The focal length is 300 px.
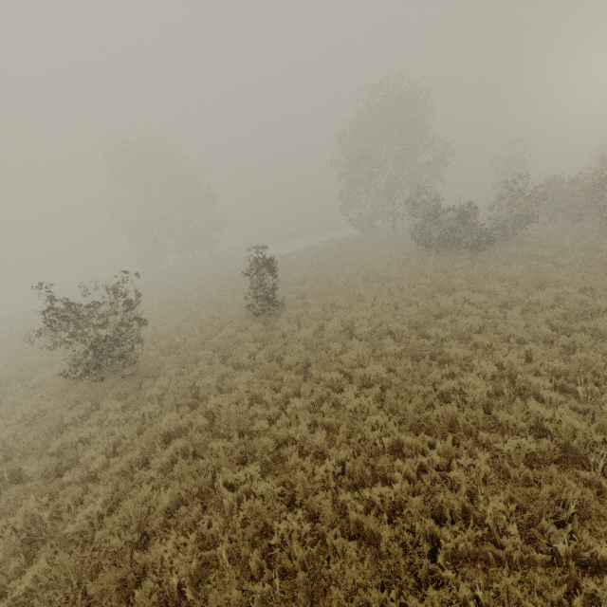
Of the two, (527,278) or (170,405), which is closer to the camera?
(170,405)

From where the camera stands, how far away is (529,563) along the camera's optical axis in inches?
153

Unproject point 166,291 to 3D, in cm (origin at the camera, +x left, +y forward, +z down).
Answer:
(1200, 2658, -104)

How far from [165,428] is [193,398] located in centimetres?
180

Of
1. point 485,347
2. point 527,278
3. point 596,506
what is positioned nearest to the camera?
point 596,506

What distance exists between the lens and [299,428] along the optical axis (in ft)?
20.8

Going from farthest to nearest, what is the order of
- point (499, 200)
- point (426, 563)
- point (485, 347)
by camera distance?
point (499, 200)
point (485, 347)
point (426, 563)

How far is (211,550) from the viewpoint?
4.53 m

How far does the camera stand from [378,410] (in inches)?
268

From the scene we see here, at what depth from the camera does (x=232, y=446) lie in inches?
259

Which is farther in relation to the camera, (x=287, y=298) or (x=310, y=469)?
(x=287, y=298)

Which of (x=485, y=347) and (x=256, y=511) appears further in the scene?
(x=485, y=347)

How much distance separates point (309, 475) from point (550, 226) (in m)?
25.2

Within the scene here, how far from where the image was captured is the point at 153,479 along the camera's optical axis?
6238mm

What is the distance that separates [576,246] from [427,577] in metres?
18.4

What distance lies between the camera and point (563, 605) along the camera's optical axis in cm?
339

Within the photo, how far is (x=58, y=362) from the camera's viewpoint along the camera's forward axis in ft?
43.7

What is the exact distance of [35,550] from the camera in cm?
542

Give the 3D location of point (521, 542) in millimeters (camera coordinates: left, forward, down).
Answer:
(-2765, 3855, 3042)

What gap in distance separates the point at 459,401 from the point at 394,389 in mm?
1378

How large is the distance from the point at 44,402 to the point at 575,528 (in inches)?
518

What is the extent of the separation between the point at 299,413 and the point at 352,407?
1200 mm

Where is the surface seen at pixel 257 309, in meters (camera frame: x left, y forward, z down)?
(2.13, 14.07, 0.29)
